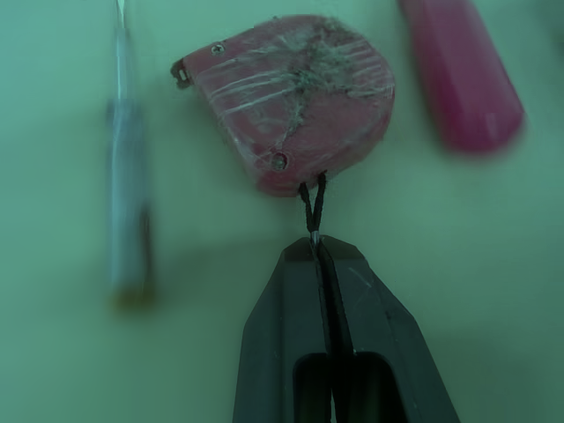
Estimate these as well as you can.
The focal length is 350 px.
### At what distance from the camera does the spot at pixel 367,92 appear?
Approximately 10.0 cm.

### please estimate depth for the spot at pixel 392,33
Approximately 13.1 cm.

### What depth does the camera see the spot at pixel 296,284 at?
Approximately 7.2 cm.

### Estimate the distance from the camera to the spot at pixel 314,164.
Approximately 9.3 cm.

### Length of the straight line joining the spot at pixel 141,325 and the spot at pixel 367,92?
Approximately 9.1 cm.

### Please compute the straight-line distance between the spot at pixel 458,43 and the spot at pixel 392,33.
Approximately 3.0 cm.

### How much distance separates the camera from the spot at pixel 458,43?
Approximately 11.0 cm.

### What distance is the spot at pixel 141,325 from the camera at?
Approximately 9.4 cm.

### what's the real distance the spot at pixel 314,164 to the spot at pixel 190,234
Approximately 4.3 cm.

